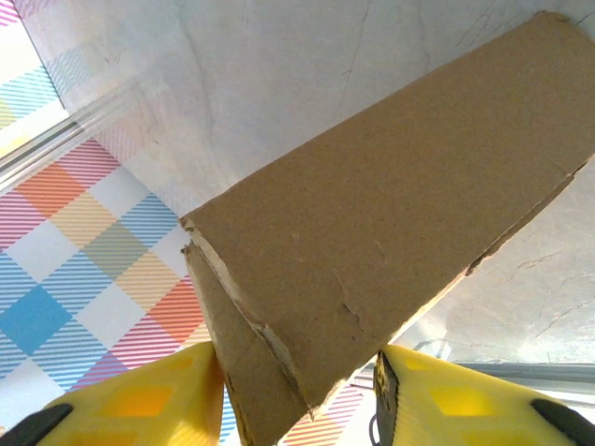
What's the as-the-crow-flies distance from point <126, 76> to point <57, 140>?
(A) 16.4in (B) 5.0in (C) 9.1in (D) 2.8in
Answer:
A
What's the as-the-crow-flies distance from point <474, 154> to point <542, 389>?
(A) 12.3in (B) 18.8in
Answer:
A
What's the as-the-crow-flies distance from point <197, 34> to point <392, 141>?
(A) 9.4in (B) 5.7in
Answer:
A
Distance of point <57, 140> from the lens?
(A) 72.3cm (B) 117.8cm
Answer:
A
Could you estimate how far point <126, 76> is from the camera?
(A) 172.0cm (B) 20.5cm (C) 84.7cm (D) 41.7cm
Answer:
D
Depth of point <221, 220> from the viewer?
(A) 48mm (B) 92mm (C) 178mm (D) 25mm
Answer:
B
